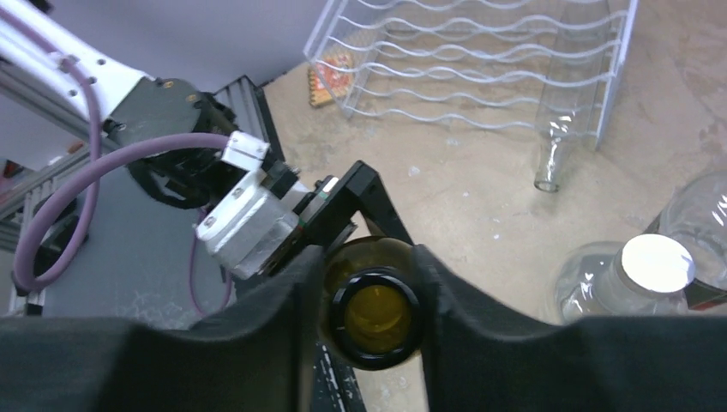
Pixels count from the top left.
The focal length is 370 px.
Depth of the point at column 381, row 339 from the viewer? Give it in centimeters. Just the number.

11.1

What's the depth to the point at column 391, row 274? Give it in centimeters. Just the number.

11.2

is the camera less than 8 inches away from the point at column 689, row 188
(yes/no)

No

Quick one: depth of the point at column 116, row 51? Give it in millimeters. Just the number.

629

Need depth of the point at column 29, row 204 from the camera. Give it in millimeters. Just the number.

807

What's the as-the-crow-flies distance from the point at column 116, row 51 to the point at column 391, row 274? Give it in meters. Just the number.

0.740

